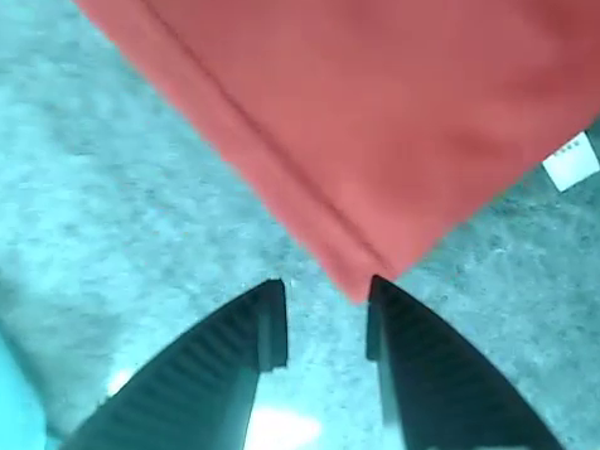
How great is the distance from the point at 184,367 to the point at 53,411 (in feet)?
0.587

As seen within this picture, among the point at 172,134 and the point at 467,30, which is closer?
the point at 467,30

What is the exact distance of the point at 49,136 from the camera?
202mm

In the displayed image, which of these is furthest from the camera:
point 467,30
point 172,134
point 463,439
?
point 172,134

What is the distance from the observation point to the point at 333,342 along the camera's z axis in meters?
0.230

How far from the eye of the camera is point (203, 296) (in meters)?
0.226

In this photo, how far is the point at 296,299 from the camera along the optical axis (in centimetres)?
22.4

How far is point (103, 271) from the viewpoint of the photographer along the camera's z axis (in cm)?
22.3

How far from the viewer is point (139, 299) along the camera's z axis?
22.8cm

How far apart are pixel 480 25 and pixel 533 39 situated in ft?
0.056

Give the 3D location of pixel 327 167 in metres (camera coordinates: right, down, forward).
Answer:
(0.010, -0.020, 0.200)

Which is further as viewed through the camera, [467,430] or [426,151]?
[426,151]

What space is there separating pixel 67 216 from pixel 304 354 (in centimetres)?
10.6

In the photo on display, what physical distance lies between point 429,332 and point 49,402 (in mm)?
197

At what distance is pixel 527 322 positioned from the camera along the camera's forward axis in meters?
0.221

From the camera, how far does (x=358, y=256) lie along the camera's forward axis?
213mm

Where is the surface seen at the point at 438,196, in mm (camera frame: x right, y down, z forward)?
(49, -10, 201)

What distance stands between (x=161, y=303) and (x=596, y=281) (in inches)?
6.58

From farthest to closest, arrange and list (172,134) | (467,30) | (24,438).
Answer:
(24,438), (172,134), (467,30)

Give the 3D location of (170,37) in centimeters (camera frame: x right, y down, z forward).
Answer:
(-4.2, -6.1, 18.6)

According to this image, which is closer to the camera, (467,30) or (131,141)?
(467,30)

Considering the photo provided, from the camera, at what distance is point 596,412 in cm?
23.4

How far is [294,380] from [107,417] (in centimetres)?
15.2
